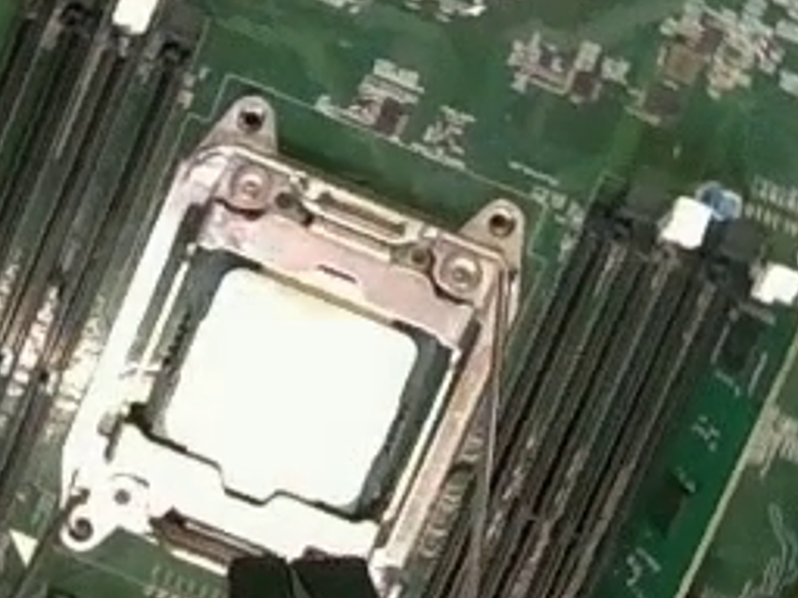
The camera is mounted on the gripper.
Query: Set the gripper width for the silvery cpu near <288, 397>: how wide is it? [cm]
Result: Width-wise, the silvery cpu near <288, 397> comes in at 4.5 cm.
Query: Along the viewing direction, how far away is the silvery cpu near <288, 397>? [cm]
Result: The camera is separated from the silvery cpu near <288, 397> by 25.3 cm.
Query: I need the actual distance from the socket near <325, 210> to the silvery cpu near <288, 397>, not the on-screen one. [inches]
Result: As the crow flies, the socket near <325, 210> to the silvery cpu near <288, 397> is 1.5 in.
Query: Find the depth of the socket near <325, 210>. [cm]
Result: Seen from the camera, the socket near <325, 210> lies at a depth of 25.3 cm.
